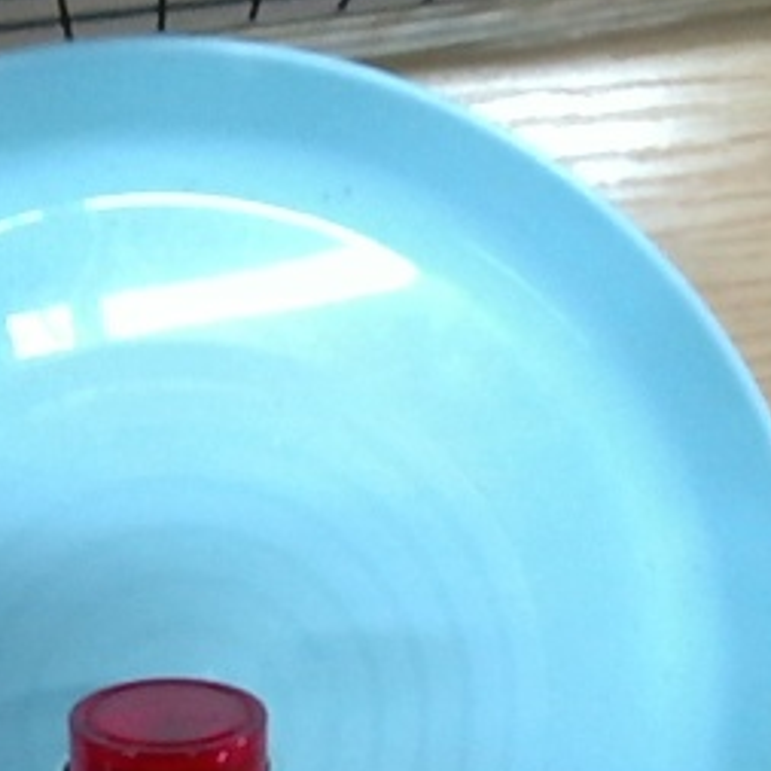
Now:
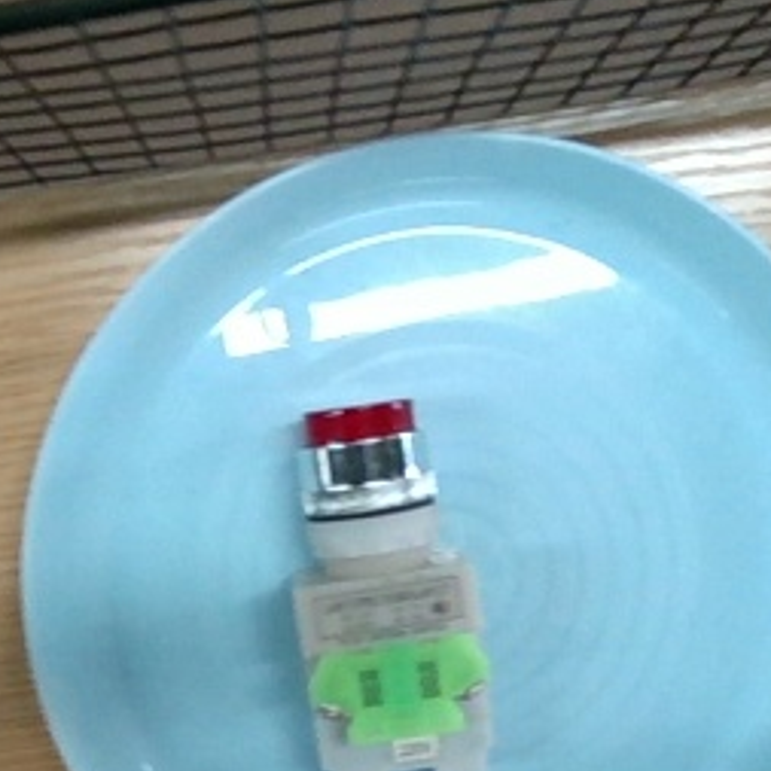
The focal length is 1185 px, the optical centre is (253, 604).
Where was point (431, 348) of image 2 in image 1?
[141, 385]
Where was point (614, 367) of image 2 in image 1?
[421, 413]
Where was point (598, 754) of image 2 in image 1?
out of view
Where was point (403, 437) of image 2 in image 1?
moved
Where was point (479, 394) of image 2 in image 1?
[221, 454]
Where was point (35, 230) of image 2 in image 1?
out of view
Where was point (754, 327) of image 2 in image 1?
[625, 356]
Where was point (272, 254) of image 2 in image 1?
out of view
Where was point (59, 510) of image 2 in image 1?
out of view
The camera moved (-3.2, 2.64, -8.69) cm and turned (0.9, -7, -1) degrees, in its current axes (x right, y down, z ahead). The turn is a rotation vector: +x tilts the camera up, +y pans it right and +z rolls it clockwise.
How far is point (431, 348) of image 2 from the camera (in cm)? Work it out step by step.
Match in image 1: (141, 385)
Lens distortion: small
Without the rotation = (141, 385) rotated by (-0.9, 7, 1) degrees = (290, 404)
Disparity in x = 290 - 431 = -141 px
Pixels from centre = 290 - 253 = 37 px
Depth = (focal length * move right - pixels from centre * move ahead) / disparity = (1185 * (-3.2) - 37 * (-8.69)) / (-141) = (-3792 - (-321.53)) / (-141) = -3470.47 / (-141) = 24.6 cm
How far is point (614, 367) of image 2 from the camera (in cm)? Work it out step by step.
Match in image 1: (421, 413)
Lens distortion: small
Without the rotation = (421, 413) rotated by (-0.9, 7, 1) degrees = (575, 432)
Disparity in y = 432 - 367 = 65 px
Pixels from centre = 432 - 604 = -172 px
Depth = (focal length * move down - pixels from centre * move ahead) / disparity = (1185 * 2.64 - (-172) * (-8.69)) / 65 = (3128.4 - 1494.68) / 65 = 1633.72 / 65 = 25.1 cm
